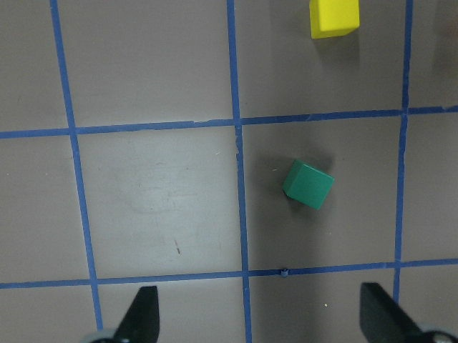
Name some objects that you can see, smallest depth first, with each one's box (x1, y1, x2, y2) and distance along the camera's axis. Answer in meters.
1. yellow cube: [310, 0, 360, 39]; 0.407 m
2. green cube: [283, 159, 334, 209]; 0.445 m

